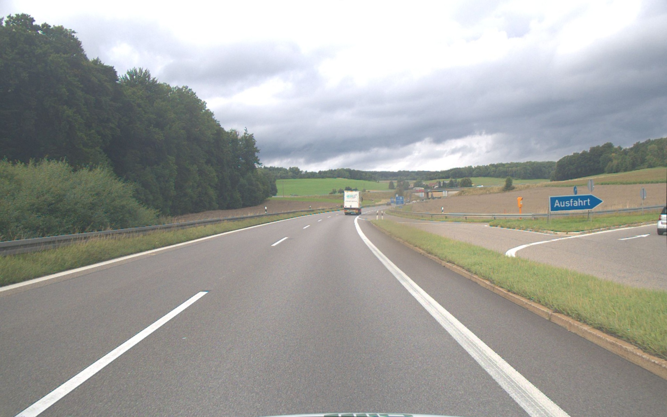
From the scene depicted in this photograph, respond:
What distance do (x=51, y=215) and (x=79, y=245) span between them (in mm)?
2844

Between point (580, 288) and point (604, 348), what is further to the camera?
point (580, 288)

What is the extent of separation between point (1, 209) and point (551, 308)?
12774 mm

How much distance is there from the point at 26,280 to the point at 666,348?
11517 millimetres

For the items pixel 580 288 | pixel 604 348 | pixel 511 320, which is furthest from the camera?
pixel 580 288

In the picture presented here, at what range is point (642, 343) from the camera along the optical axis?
579 centimetres

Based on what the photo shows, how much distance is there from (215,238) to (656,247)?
18.5 meters

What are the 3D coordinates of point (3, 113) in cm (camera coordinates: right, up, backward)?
(-4609, 1203, -7720)

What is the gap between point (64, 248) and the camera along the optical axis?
14083 mm

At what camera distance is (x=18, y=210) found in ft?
46.7

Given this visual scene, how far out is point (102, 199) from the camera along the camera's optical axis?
750 inches

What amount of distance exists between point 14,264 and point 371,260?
909 centimetres

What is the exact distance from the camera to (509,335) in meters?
6.81

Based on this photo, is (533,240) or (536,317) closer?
(536,317)

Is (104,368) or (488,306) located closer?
(104,368)

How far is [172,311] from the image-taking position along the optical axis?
822cm

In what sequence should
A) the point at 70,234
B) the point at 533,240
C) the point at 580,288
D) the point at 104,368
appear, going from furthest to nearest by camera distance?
the point at 533,240, the point at 70,234, the point at 580,288, the point at 104,368

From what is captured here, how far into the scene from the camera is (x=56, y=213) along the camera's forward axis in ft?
55.8

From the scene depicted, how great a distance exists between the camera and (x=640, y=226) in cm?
3304

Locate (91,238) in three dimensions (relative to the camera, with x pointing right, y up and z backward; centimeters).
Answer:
(-724, -94, -1640)

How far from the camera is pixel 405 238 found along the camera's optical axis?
24.0 m

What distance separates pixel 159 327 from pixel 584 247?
720 inches

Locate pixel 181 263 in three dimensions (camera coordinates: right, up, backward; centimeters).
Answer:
(-427, -149, -1515)
